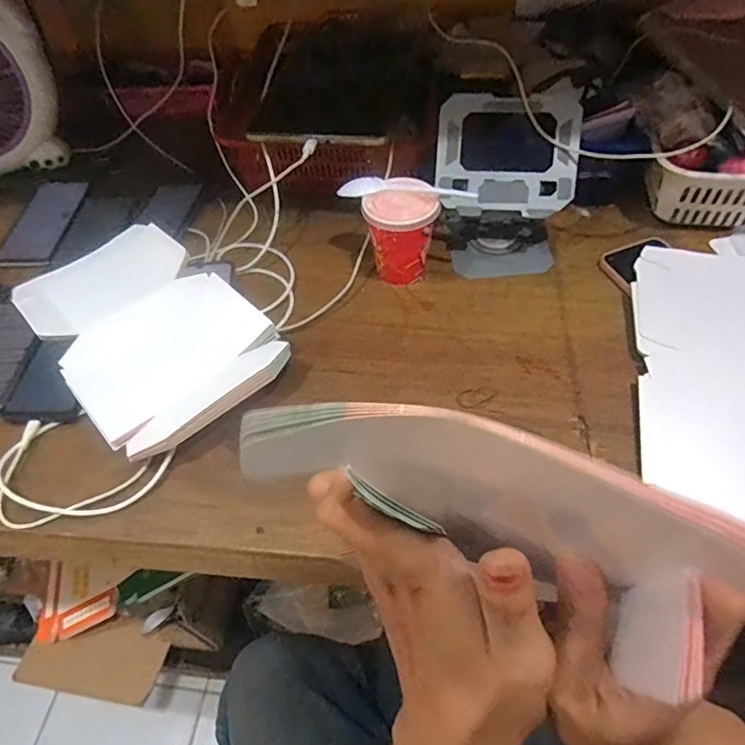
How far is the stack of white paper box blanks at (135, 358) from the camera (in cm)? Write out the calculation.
Edges: (97, 249), (214, 419)
Actual span: about 21.0 cm
Apparent span = sqrt((214 - 97)^2 + (419 - 249)^2) = 206 px
Focal length: about 540 px
Distance = focal length * actual span / apparent span = 540 * 21.0 / 206 = 55.0 cm
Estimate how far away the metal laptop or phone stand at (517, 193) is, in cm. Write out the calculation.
Edges: (504, 97), (504, 278)
Actual span: about 19.8 cm
Apparent span = 278 - 97 = 181 px
Distance = focal length * actual span / apparent span = 540 * 19.8 / 181 = 59.1 cm
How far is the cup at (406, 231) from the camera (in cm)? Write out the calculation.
Edges: (403, 178), (402, 285)
Actual span: about 11.7 cm
Apparent span = sqrt((403 - 402)^2 + (285 - 178)^2) = 107 px
Distance = focal length * actual span / apparent span = 540 * 11.7 / 107 = 59.0 cm
